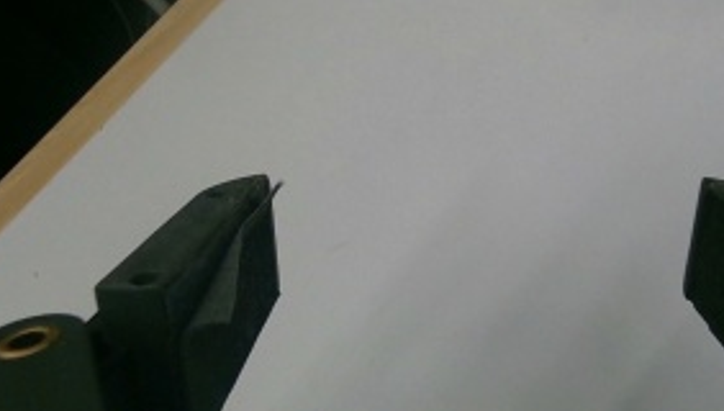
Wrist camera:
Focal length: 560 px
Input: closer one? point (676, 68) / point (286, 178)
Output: point (676, 68)
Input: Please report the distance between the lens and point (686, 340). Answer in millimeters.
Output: 143 mm
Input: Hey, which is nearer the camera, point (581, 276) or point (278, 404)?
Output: point (581, 276)
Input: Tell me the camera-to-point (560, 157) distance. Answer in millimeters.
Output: 188 mm
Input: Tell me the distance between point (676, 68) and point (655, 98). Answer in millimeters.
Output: 14 mm
